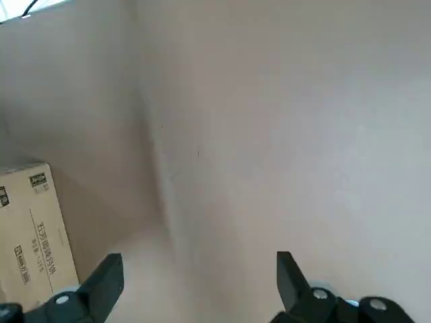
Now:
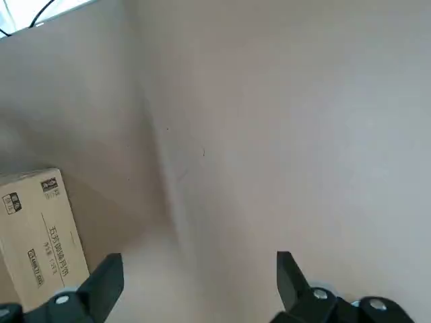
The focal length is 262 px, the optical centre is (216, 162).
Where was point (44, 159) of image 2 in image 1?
[33, 153]
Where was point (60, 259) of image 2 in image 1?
[47, 256]
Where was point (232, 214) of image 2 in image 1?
[225, 215]
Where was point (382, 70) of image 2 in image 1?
[375, 78]
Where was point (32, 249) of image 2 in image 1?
[19, 246]
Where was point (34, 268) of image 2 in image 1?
[21, 265]
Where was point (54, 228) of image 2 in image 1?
[42, 224]
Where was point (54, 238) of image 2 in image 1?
[42, 235]
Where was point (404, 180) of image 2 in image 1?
[392, 185]
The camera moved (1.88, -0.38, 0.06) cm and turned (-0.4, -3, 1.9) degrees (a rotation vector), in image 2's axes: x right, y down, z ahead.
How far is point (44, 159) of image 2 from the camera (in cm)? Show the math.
Match in image 1: (33, 153)
Lens distortion: small
Corrected for the turn = (33, 153) rotated by (0.4, 3, -1.9) degrees = (52, 157)
Parallax in x = 52 - 44 = 8 px, too small to triangulate
Depth ≈ 63.2 cm
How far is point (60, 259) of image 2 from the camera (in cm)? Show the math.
Match in image 1: (47, 256)
Lens distortion: small
Corrected for the turn = (47, 256) rotated by (0.4, 3, -1.9) degrees = (69, 256)
Parallax in x = 69 - 60 = 9 px, too small to triangulate
Depth ≈ 56.0 cm
